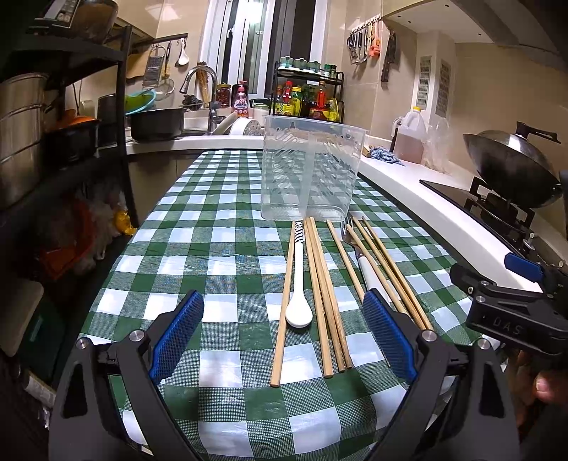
Question: Distance from camera to the spice rack @ (309, 95) minus distance to the white-handled fork @ (358, 251): what is it? (Unit: m) No need to be exact. Return JSON.
Answer: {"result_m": 0.81}

Question: Distance from camera to point (448, 149) minus distance to the white spoon @ (299, 283): what is it? (Unit: m) No need to be exact. Return JSON.
Answer: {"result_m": 0.47}

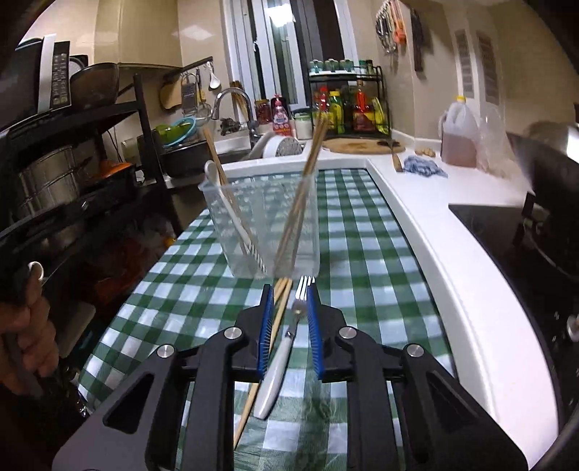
Question: Distance from camera to point (389, 209) minus distance to the tabletop @ (380, 254): what is it? (Unit: m) No need to be exact. Return JSON.
Answer: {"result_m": 0.12}

Question: Distance from camera to the fork @ (280, 359) minus distance to point (345, 387): what is it? (Unit: m) No need to be exact. Return JSON.
Answer: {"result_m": 0.03}

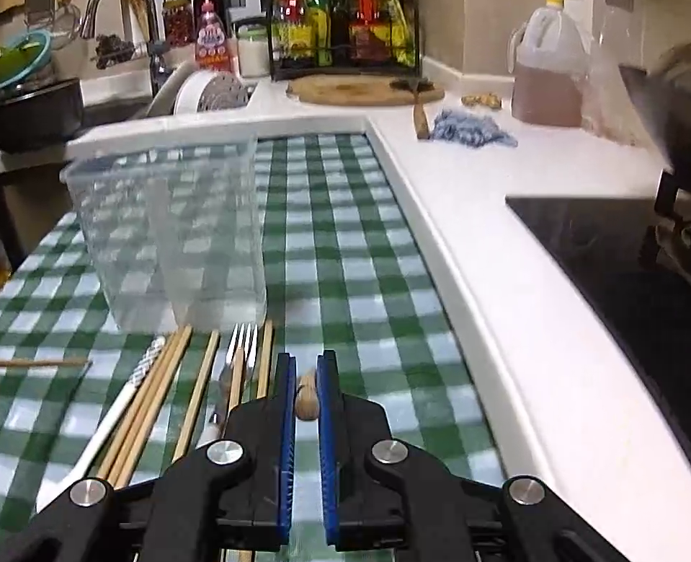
Question: Distance from camera to the white counter @ (486, 249) minus distance to the white spoon @ (104, 430): what is it? (Unit: m) No need to be exact. Return JSON.
Answer: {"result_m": 0.10}

Question: Distance from camera to point (616, 6) minus distance to the fork @ (242, 347): what is it? (Unit: m) No need to be exact. Return JSON.
Answer: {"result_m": 0.28}

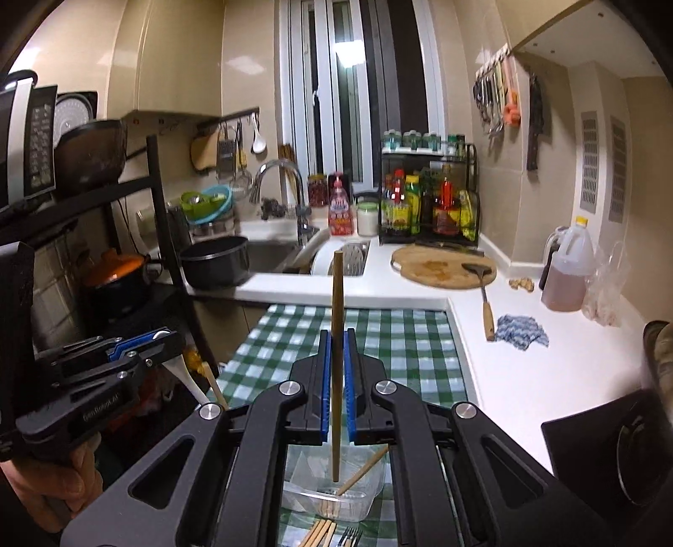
Question: Distance from camera to point (456, 177) minus distance to the white counter @ (517, 370): what is it? (Unit: m) No need to be exact. Return JSON.
Answer: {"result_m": 0.53}

